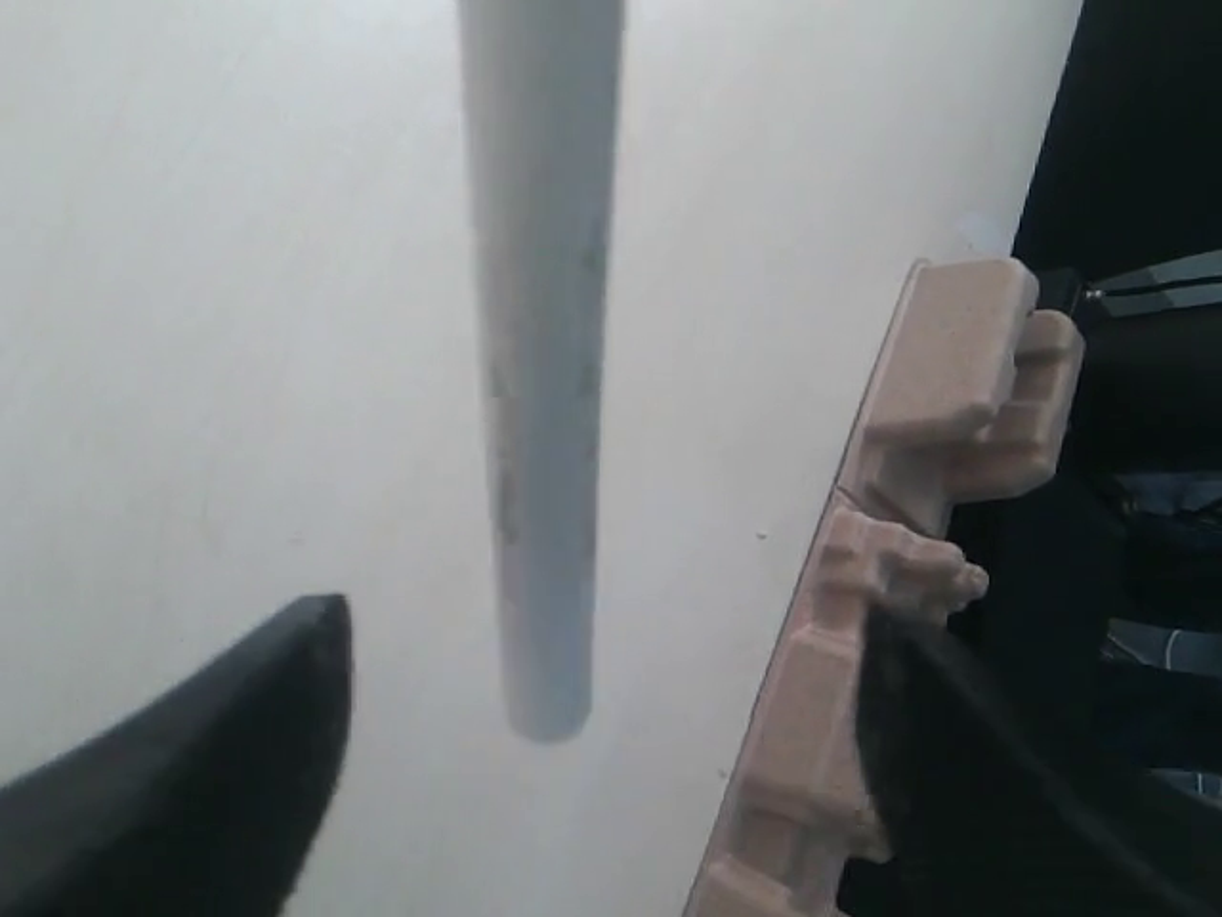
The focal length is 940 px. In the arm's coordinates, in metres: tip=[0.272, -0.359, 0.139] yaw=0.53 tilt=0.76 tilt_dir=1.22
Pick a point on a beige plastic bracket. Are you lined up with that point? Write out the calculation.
Beige plastic bracket: at (961, 421)
Where the gripper would land, going straight down: (266, 586)
Error right in the picture ≈ 0.236 m
Error up in the picture ≈ 0.052 m
Picture right, in the arm's axes = (cos(yaw), sin(yaw)) = (cos(0.53), sin(0.53)) = (0.863, 0.506)
Picture up, in the arm's axes = (-sin(yaw), cos(yaw)) = (-0.506, 0.863)
Move = error right × picture right + error up × picture up = 0.236 × (0.863, 0.506) + 0.052 × (-0.506, 0.863) = (0.177, 0.164) m
New position = tip + move = (0.272, -0.359) + (0.177, 0.164) = (0.449, -0.195) m
Distance to move = √(0.177² + 0.164²) = 0.241 m
Lined up (within 0.02 m)? 0.241 ≥ 0.02, so no
